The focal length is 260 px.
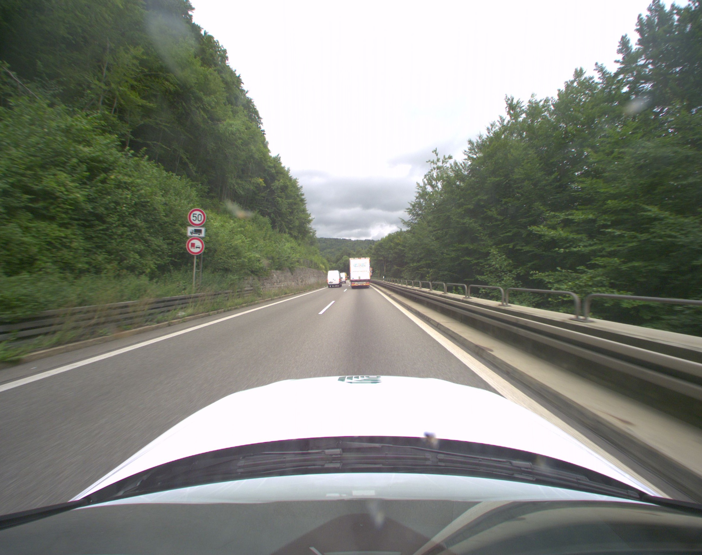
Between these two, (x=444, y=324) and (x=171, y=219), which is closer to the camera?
(x=444, y=324)

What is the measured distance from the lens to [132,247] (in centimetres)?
952

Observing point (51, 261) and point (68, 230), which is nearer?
point (51, 261)

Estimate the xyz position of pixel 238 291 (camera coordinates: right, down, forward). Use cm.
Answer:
(-675, 87, 1513)

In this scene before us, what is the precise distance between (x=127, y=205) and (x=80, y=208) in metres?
1.56

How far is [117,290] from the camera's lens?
288 inches

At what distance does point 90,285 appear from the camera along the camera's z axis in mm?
6788

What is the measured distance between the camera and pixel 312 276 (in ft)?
142

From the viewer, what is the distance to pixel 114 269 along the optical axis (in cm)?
891

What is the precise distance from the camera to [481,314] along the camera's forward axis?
625 cm

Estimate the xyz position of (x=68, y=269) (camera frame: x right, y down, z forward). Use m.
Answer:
(-8.28, -0.19, 7.58)

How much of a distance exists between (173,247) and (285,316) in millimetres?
6518

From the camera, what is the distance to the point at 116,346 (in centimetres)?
603

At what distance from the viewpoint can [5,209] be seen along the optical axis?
20.2ft

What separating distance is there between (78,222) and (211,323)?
5127 millimetres

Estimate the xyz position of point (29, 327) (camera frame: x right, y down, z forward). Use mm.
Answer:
(-6562, 1024, 5272)

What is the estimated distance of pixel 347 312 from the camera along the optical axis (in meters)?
11.4

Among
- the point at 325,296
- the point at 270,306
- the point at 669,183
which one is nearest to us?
the point at 669,183

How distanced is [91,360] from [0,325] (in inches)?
68.3

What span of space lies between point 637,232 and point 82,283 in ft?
62.4

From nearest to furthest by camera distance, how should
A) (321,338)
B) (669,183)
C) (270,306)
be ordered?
(321,338)
(669,183)
(270,306)

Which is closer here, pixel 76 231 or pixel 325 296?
pixel 76 231

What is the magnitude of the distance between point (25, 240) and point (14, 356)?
3.10 meters
